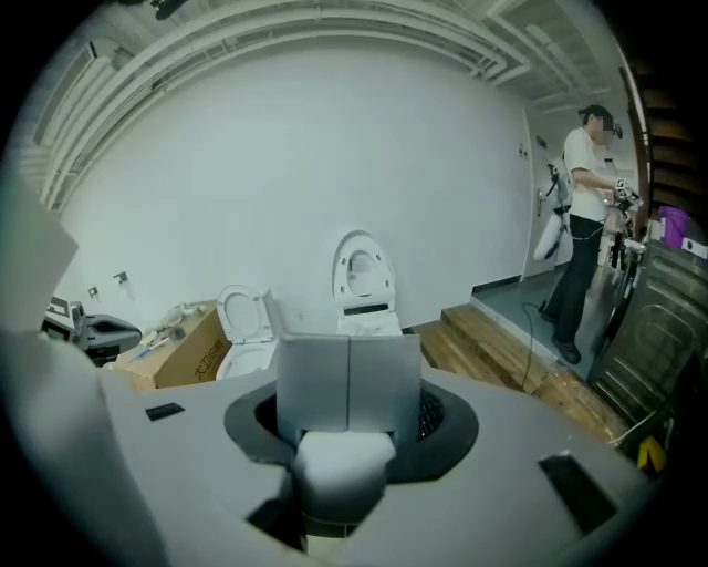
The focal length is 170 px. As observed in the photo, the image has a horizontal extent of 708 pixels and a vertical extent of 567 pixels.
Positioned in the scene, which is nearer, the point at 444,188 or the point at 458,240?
the point at 444,188

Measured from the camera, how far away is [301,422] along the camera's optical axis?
63 mm

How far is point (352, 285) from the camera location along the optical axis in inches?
46.12

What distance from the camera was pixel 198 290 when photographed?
3.684 ft

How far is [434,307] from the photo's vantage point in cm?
151.1

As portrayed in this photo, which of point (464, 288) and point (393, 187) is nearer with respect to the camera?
point (393, 187)

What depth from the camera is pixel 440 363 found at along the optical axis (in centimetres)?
109.7

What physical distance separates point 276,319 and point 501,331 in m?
1.806

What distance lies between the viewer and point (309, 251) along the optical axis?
1.170 metres

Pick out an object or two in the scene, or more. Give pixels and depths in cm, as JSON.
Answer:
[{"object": "toilet", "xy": [365, 301], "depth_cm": 110.7}]

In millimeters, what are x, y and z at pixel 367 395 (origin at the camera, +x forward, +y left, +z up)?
(71, -7, -55)

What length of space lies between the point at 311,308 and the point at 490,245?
179.5 centimetres

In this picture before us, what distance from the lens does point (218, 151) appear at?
0.806m

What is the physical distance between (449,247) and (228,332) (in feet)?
6.149

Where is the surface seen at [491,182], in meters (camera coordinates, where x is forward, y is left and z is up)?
(1.157, -1.284, 0.909)

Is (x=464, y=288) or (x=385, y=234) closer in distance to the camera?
(x=385, y=234)

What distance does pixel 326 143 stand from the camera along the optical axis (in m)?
0.927

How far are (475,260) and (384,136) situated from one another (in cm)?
133.6
